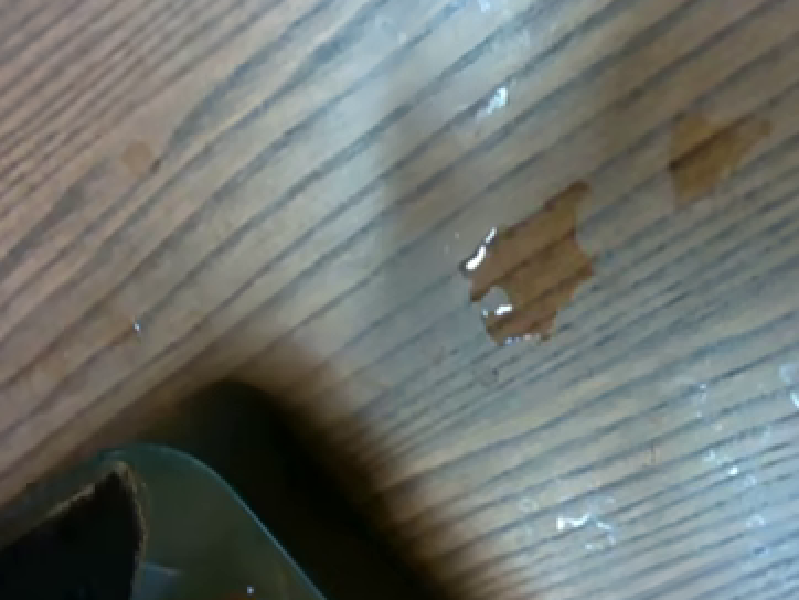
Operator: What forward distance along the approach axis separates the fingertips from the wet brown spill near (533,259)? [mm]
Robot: 97 millimeters
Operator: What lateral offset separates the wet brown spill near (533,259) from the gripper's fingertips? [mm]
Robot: Right: 13 millimeters
